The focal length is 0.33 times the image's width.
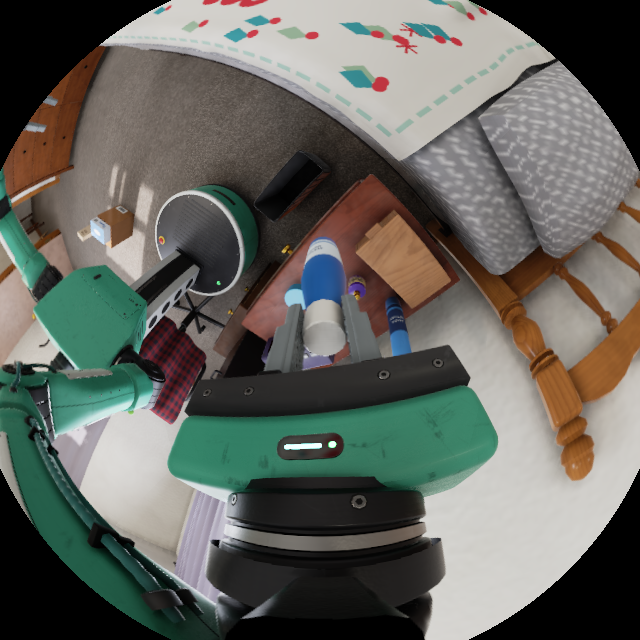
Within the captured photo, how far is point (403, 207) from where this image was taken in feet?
1.24

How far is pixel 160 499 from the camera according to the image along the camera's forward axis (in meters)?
1.27

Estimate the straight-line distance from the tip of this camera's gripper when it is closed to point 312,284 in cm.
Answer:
2.8

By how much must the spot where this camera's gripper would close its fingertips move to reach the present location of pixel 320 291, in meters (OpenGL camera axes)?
(-0.002, 0.015, -0.001)

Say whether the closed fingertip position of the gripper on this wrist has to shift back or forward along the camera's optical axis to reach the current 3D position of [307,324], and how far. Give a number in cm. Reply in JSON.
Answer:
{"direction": "back", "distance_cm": 3.0}

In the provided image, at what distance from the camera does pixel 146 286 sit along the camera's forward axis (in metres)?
0.67

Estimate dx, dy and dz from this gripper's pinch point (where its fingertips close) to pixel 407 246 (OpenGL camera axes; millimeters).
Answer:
(174, 141, -223)

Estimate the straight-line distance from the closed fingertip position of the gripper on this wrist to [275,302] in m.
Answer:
0.45

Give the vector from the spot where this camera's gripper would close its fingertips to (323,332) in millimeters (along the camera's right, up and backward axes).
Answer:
(0, -16, 31)

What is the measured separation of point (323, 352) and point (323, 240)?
0.21 m

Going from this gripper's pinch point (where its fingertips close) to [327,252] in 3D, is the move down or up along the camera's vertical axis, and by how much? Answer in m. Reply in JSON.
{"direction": "up", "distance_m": 0.070}

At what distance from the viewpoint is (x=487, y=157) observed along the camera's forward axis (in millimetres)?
226

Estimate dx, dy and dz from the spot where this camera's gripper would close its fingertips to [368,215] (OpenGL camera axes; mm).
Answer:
(100, 213, -240)

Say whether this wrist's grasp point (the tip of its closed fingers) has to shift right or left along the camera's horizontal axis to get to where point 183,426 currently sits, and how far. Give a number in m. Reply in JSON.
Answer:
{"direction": "left", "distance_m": 0.055}

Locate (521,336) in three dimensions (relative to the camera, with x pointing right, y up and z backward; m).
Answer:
(0.421, -0.034, -0.302)

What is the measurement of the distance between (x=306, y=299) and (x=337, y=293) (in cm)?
2.6

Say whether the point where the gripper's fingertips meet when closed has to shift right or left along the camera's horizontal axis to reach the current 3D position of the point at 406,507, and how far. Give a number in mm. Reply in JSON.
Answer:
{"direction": "right", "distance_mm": 18}

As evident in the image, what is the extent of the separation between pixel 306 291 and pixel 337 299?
0.102ft

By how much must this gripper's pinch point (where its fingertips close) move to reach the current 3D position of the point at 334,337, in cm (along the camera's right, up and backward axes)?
(0.7, -1.9, 2.9)

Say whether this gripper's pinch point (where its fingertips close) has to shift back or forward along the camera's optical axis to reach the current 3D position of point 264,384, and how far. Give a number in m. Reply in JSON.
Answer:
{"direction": "back", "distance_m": 0.087}
